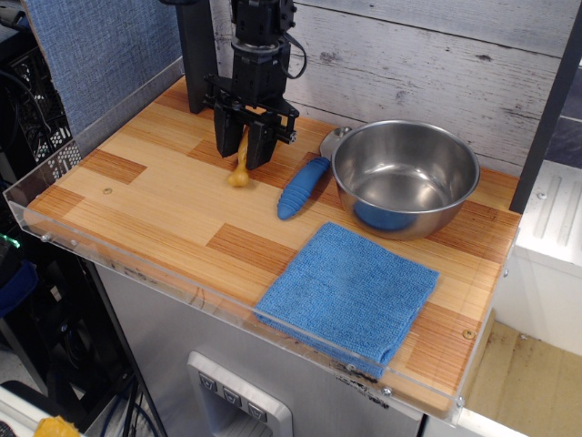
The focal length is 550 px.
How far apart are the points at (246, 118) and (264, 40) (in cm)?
7.5
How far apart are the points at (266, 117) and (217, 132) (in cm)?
5.6
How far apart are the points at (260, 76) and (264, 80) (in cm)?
0.7
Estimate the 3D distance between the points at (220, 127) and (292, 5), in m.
0.123
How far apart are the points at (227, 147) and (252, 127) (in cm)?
5.0
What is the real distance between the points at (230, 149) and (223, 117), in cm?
3.9
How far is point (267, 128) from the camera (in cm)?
47.9
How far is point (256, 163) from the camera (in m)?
0.499
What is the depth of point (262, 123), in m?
0.474
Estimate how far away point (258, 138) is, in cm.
48.2
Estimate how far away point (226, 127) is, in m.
0.506
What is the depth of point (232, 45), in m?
0.452
